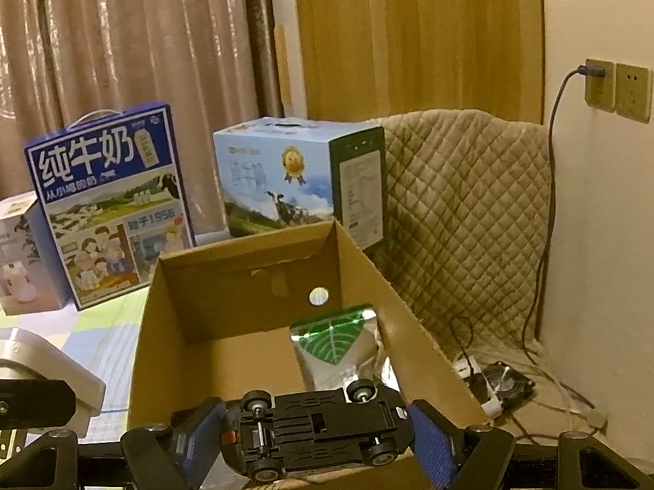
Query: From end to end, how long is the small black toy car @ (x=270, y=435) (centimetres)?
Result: 5.7 cm
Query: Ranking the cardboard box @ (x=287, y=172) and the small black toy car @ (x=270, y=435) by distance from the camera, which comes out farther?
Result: the cardboard box
